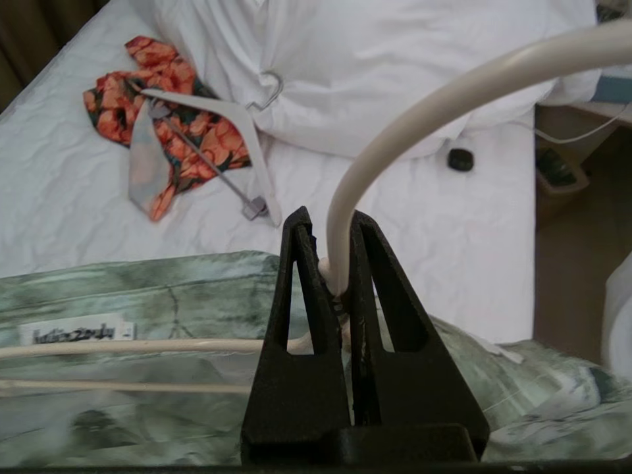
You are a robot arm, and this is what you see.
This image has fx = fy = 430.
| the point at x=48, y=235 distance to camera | 77.4 centimetres |
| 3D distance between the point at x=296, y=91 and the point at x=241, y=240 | 32.0 centimetres |
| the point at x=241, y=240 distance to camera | 82.0 centimetres |
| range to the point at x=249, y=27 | 84.9 centimetres |
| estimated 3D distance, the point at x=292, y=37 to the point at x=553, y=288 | 121.0 centimetres |
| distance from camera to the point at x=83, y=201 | 82.3 centimetres |
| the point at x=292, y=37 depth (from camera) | 82.1 centimetres |
